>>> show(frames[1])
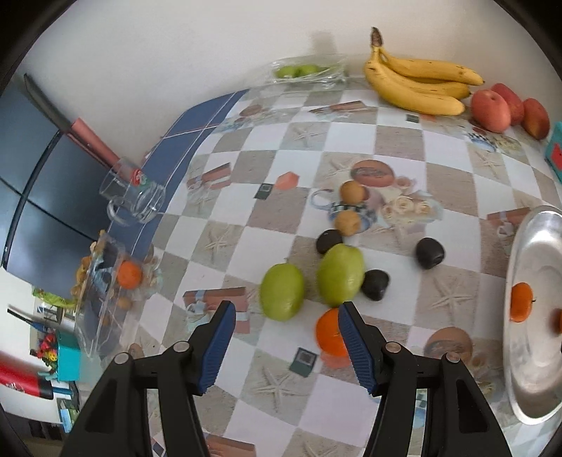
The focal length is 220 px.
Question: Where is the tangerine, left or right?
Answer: left

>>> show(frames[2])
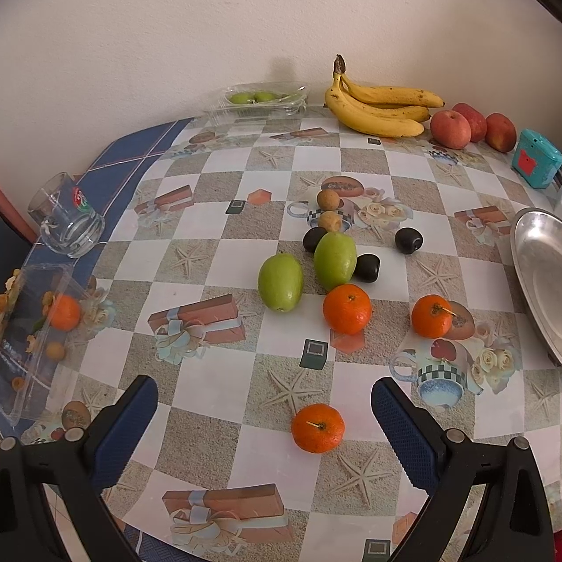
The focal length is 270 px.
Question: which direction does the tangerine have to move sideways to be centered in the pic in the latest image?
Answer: left

